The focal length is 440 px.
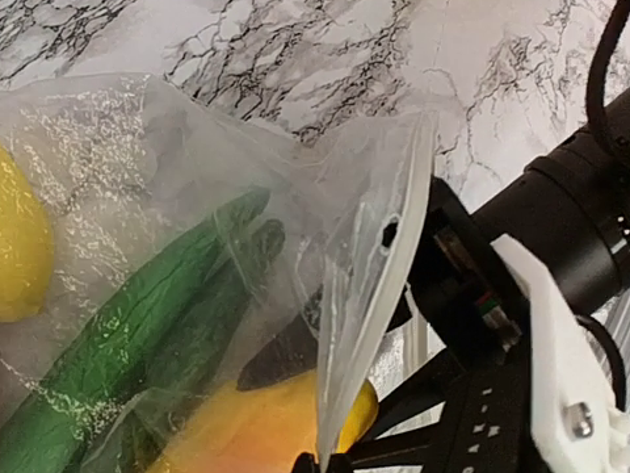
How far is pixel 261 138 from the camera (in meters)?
0.23

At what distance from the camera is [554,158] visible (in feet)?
0.46

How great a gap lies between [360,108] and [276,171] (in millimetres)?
67

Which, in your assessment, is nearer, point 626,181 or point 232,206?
point 626,181

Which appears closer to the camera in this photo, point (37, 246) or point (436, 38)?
point (37, 246)

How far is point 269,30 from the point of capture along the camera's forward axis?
239 mm

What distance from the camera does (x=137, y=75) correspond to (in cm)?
20.7

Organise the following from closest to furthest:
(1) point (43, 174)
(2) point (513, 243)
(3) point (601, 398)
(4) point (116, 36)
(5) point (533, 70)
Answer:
(3) point (601, 398)
(2) point (513, 243)
(1) point (43, 174)
(4) point (116, 36)
(5) point (533, 70)

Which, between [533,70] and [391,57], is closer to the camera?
[391,57]

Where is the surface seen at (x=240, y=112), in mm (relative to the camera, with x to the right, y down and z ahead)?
(-39, -65, 224)

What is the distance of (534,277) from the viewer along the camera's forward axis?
0.307ft

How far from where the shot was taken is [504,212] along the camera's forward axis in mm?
138

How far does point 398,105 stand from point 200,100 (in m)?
0.12

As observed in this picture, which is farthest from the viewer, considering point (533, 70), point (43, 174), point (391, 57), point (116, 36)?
point (533, 70)

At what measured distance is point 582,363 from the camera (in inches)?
3.03

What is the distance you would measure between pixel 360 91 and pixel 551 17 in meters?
0.26

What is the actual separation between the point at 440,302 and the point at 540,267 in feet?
0.12

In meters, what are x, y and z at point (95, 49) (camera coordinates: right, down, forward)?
(-0.116, -0.099, 0.201)

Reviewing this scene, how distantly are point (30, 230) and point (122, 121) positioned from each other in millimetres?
74

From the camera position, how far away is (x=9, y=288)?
14.8cm

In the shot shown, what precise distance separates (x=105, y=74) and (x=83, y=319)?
12.3cm

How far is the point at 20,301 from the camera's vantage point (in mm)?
154

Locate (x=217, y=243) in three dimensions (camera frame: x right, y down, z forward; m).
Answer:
(-0.046, 0.003, 0.204)
